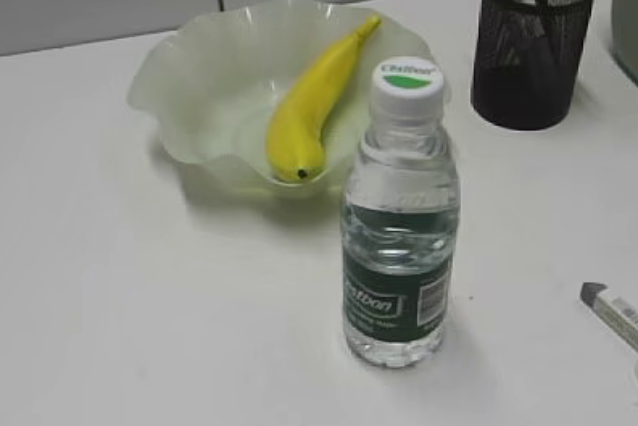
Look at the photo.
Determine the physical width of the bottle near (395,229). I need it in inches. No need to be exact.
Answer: 2 inches.
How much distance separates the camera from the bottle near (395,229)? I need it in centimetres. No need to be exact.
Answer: 36 centimetres.
